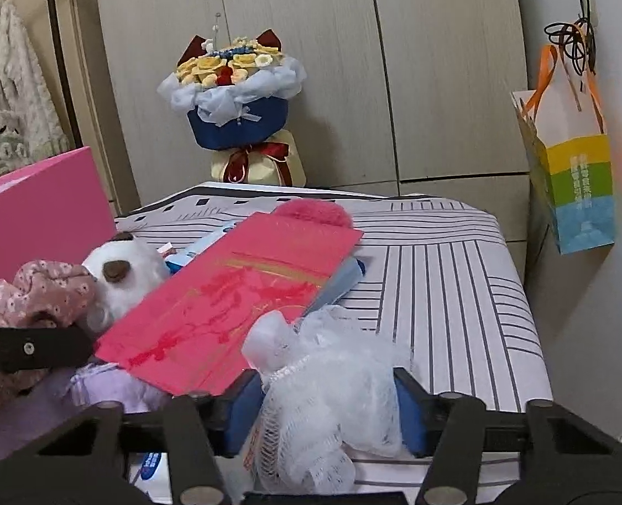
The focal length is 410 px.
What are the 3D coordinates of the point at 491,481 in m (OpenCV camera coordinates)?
(0.068, 0.085, 0.126)

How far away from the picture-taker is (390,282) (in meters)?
0.277

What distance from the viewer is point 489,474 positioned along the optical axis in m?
0.128

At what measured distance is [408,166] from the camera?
3.247 feet

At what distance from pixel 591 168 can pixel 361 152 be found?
1.930 feet

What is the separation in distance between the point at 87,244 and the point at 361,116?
29.56 inches

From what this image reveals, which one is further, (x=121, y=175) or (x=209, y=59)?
(x=121, y=175)

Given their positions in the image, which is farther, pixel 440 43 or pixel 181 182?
pixel 181 182

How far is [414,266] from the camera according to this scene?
293 mm

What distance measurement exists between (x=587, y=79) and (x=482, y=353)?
22.39 inches

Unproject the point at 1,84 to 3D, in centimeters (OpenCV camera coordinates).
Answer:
(-92.3, -52.6, 89.6)

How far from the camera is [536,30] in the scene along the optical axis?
77.5 centimetres

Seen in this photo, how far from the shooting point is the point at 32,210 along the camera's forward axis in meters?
0.294

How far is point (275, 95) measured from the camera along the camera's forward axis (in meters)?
0.731

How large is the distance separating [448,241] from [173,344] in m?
0.228

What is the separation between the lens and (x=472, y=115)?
0.910m

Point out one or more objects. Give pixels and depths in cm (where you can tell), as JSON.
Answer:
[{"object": "flower bouquet", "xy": [234, 95], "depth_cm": 69.4}, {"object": "coloured gift bag", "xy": [571, 179], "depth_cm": 50.5}, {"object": "white mesh pouf", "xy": [322, 400]}, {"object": "white plush toy", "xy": [123, 273], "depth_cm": 21.9}, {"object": "red envelope", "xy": [256, 300], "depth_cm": 21.9}]

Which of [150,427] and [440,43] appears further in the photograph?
[440,43]
